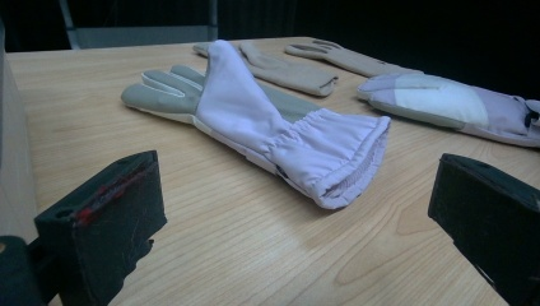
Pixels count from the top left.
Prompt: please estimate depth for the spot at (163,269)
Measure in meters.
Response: about 0.138 m

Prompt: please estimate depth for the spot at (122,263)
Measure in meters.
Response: about 0.068 m

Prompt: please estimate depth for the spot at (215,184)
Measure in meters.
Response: about 0.195 m

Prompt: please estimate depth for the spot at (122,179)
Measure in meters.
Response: about 0.069 m

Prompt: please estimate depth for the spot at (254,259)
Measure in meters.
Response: about 0.148 m

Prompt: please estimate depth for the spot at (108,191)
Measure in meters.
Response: about 0.063 m

